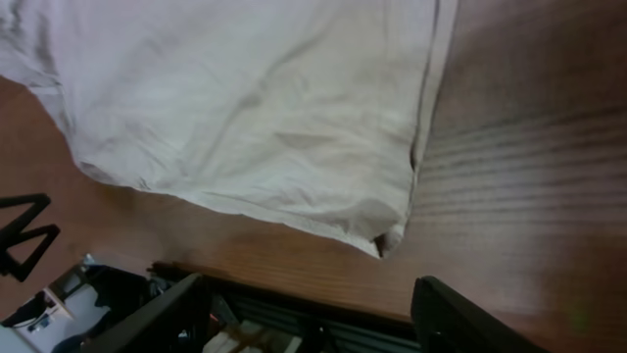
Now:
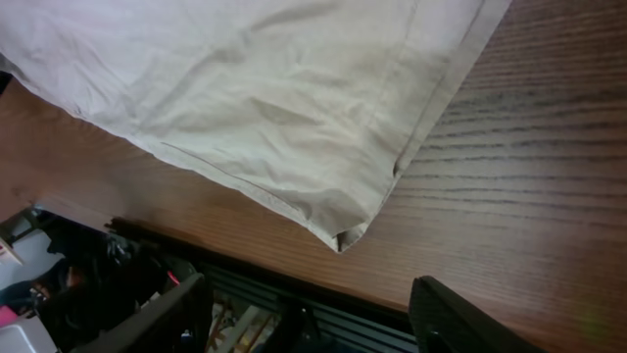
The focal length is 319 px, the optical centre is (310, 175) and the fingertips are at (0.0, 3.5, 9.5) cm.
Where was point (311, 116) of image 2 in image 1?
[327, 134]
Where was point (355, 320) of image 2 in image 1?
[367, 334]
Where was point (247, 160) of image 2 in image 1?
[284, 191]
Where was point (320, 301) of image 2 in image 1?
[336, 319]
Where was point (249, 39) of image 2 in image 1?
[265, 84]
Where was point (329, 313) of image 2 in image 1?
[346, 330]
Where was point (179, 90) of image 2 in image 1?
[217, 143]
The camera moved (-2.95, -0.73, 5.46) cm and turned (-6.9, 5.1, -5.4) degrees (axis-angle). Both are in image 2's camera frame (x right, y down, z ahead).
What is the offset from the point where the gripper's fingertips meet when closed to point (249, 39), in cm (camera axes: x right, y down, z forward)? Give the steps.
In image 1: (265, 84)
Lens distortion: small
Corrected for the turn = (265, 84) rotated by (6.9, -5.1, 5.4) degrees = (244, 33)
Shift in y = 33 - 39 = -6 px, too small to triangulate
Depth ≈ 21.3 cm
Right of the camera = (x - centre x) * depth / focal length = (249 - 310) * 21.3 / 319 = -4.1 cm
Down from the camera = (y - centre y) * depth / focal length = (39 - 175) * 21.3 / 319 = -9.1 cm
Offset = (right, down, depth) - fingertips = (-4.1, -9.1, 21.3) - (0.0, 3.5, 9.5) = (-4.1, -12.6, 11.8) cm
Between the fingers? no
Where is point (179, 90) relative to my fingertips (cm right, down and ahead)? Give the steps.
In image 1: (217, 143)
Lens distortion: small
Corrected for the turn = (217, 143) rotated by (6.9, -5.1, 5.4) degrees = (188, 91)
Shift in x = 188 - 179 = 9 px, too small to triangulate
Depth ≈ 27.8 cm
Right of the camera = (x - centre x) * depth / focal length = (179 - 310) * 27.8 / 319 = -11.4 cm
Down from the camera = (y - centre y) * depth / focal length = (90 - 175) * 27.8 / 319 = -7.4 cm
Offset = (right, down, depth) - fingertips = (-11.4, -7.4, 27.8) - (0.0, 3.5, 9.5) = (-11.4, -10.9, 18.3) cm
Between the fingers? no
